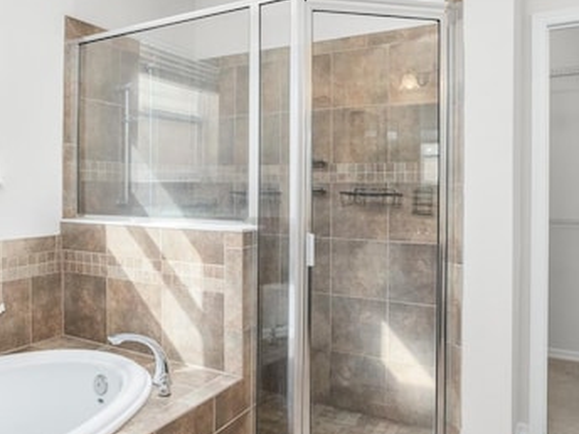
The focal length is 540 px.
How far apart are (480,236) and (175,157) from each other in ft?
4.41

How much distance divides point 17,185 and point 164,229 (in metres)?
0.75

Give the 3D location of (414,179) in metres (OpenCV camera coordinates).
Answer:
(0.52, -0.16, 2.37)

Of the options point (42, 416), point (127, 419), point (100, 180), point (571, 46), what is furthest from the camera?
point (571, 46)

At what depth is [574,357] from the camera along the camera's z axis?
13.4ft

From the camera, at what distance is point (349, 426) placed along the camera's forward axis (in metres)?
2.40

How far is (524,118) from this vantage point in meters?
2.71

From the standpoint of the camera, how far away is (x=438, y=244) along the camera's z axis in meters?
2.38

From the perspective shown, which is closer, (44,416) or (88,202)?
(44,416)

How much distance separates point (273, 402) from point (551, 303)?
267 cm

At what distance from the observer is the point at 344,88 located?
2286 millimetres

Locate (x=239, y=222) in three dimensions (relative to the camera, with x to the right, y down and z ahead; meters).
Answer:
(-0.22, 0.02, 2.28)

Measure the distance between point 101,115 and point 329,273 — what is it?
4.54ft

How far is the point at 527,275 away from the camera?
2.76 meters

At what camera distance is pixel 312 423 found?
2248 millimetres

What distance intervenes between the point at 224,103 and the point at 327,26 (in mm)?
527

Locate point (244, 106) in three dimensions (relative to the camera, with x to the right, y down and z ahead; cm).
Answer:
(-19, -47, 226)

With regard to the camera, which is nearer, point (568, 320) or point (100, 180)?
point (100, 180)

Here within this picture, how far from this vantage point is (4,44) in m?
2.33

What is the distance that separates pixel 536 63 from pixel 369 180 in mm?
1053

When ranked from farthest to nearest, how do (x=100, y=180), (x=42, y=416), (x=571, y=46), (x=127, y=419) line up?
1. (x=571, y=46)
2. (x=100, y=180)
3. (x=42, y=416)
4. (x=127, y=419)

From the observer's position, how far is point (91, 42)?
265 cm

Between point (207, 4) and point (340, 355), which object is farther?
point (207, 4)
